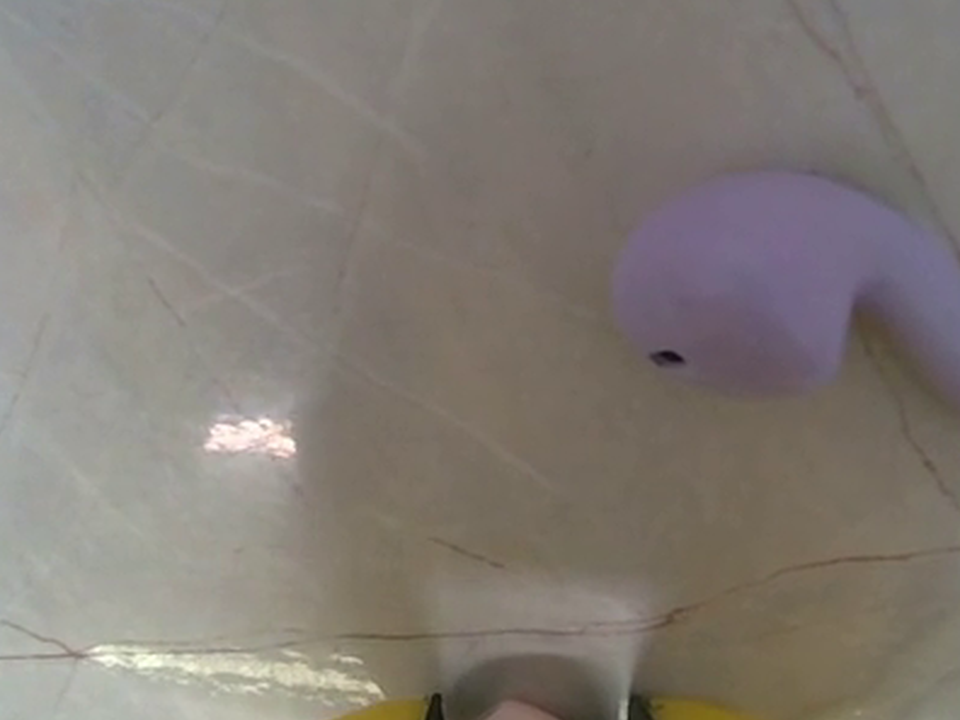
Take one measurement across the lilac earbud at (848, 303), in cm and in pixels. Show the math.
Physical size ≈ 1.2 cm
Edge pixels: (832, 378), (872, 198)
Apparent size = sqrt((872 - 832)^2 + (378 - 198)^2) = 184 px
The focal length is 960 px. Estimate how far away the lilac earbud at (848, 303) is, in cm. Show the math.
Distance from the camera = focal length * physical size / apparent size = 960 * 1.2 / 184 = 6.3 cm
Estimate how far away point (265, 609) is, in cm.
9.0
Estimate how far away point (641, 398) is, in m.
0.074
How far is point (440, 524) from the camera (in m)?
0.082
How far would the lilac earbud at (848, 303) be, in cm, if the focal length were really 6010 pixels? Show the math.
Distance from the camera = focal length * physical size / apparent size = 6010 * 1.2 / 184 = 39.2 cm
